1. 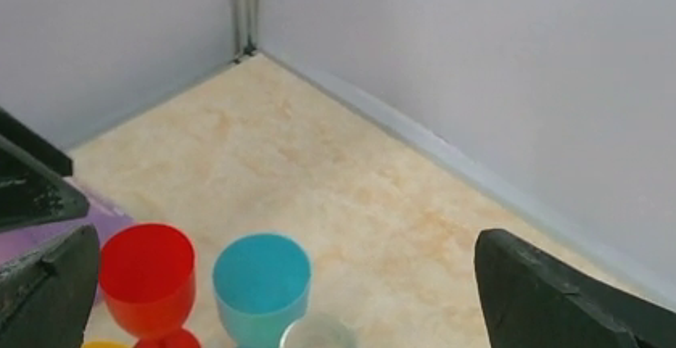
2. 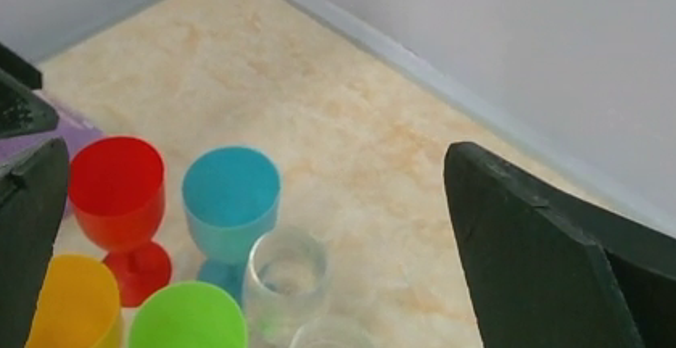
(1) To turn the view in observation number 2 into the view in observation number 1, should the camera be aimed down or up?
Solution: Up
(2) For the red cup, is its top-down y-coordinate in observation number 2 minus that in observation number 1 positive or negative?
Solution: Negative
